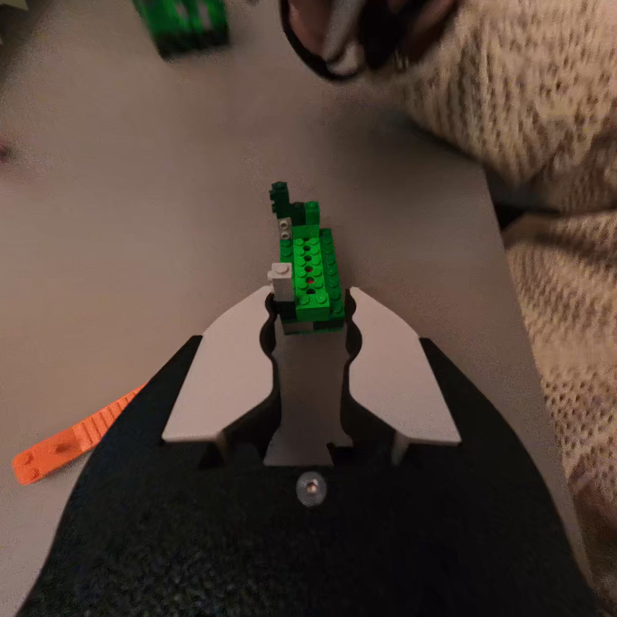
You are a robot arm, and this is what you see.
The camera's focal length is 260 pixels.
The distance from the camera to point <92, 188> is 7.3 inches.
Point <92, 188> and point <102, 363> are 5.0 inches apart.
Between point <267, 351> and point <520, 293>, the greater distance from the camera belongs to point <520, 293>.
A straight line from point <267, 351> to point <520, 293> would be 11.5 inches long.
